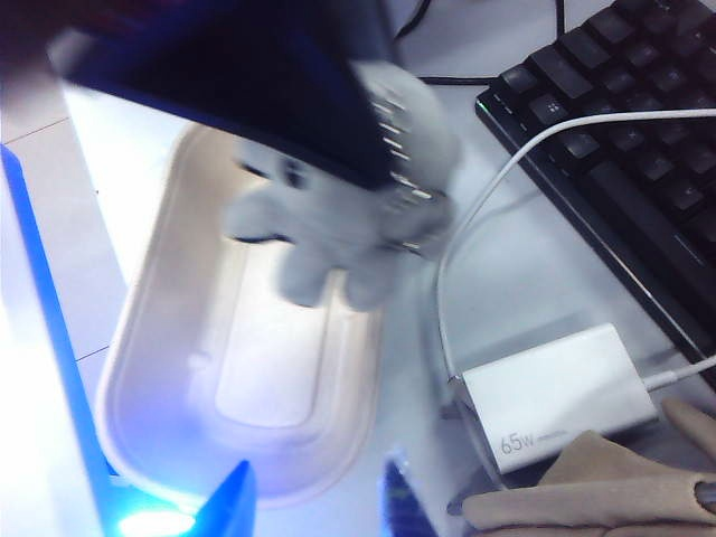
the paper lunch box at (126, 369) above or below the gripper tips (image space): above
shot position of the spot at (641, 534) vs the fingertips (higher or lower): lower
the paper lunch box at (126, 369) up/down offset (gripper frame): 2.7 inches down
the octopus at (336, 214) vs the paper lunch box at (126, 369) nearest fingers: the octopus
